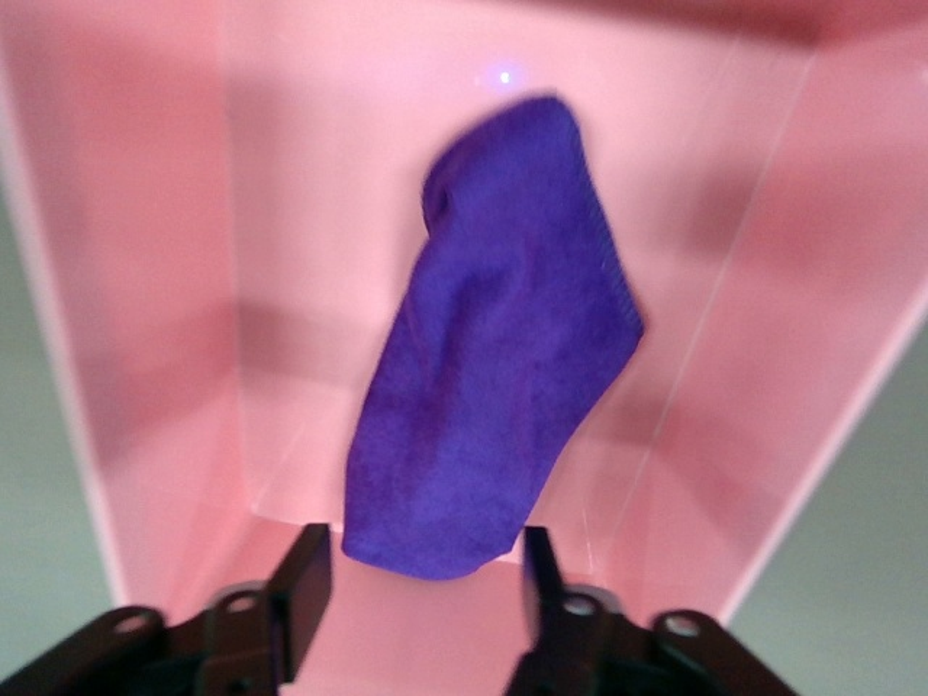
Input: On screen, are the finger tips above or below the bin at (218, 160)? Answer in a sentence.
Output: In the 2D image, the finger tips are below the bin at (218, 160).
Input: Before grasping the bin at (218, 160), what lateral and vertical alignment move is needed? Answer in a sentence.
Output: Shift it 3.6 inches left and 5.1 inches up.
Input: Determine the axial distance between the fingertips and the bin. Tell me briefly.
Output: Still 3.2 inches.
